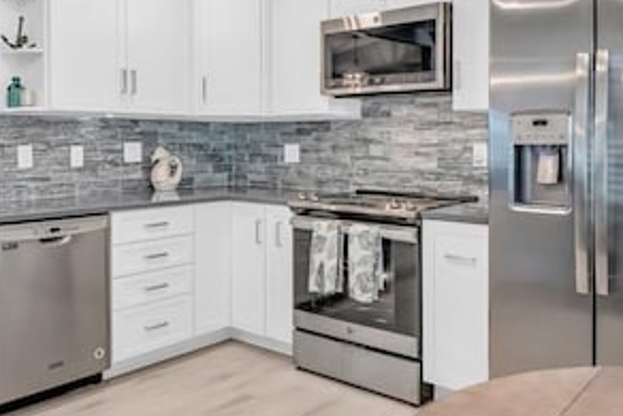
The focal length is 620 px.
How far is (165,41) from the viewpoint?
360cm

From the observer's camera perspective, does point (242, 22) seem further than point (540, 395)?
Yes

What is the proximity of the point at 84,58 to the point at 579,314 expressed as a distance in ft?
8.53

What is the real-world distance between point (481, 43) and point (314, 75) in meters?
1.00

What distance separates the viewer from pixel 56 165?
3.48 m

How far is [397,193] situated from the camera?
3568 millimetres

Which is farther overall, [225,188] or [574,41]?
[225,188]

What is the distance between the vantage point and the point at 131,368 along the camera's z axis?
10.9 ft

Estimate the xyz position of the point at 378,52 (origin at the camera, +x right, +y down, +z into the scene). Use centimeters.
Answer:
(35, -83, 327)

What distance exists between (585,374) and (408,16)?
7.35ft

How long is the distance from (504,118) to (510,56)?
238 millimetres

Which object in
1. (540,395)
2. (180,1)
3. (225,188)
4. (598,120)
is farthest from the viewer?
(225,188)

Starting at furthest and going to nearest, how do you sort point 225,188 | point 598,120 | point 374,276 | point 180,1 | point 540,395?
point 225,188, point 180,1, point 374,276, point 598,120, point 540,395

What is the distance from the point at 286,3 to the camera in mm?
3696

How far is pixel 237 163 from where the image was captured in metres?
4.43

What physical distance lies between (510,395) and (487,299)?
61.8 inches

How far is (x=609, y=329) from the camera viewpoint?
2.27 metres

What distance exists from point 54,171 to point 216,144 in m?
1.20

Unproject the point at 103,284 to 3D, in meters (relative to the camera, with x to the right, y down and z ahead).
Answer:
(-1.05, 0.37, 3.13)

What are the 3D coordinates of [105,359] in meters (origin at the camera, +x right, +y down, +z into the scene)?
(-1.04, 0.75, 3.17)

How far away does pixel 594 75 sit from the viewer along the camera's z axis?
7.20 feet

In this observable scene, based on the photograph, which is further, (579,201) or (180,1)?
(180,1)

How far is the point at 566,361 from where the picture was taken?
2386mm
